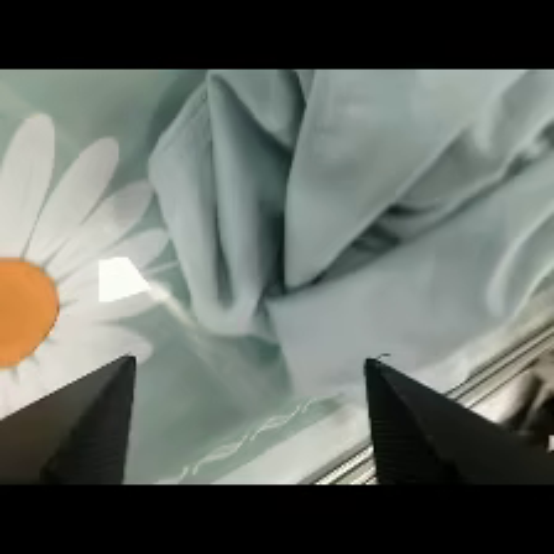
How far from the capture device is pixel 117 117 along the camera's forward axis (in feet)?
0.58

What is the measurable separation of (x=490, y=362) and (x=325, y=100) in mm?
324

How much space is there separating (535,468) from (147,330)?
0.16 metres

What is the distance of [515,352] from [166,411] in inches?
13.46

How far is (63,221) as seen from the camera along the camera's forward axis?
7.05 inches

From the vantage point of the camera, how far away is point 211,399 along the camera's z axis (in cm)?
26.3

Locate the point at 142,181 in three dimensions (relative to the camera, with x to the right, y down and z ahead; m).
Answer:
(-0.037, -0.034, 0.191)

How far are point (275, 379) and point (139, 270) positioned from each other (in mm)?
108

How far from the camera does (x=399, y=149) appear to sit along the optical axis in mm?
255

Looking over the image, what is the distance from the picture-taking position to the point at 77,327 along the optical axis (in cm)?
19.9

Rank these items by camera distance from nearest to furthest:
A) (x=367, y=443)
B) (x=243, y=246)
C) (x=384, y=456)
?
(x=384, y=456) → (x=243, y=246) → (x=367, y=443)

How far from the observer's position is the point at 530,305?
1.537ft

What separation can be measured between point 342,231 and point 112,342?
104 millimetres

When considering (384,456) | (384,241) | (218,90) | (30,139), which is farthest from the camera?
(384,241)

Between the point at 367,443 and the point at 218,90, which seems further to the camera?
the point at 367,443

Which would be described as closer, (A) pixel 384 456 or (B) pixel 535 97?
(A) pixel 384 456

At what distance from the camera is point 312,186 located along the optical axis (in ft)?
0.77

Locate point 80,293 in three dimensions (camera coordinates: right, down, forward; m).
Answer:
(-0.058, 0.002, 0.194)

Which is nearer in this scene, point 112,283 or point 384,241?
point 112,283

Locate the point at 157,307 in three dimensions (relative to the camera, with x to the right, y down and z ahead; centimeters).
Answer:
(-3.7, 0.8, 21.8)

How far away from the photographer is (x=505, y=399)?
52.4 centimetres

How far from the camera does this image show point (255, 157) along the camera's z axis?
0.21 metres

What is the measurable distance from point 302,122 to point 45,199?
9.8 cm
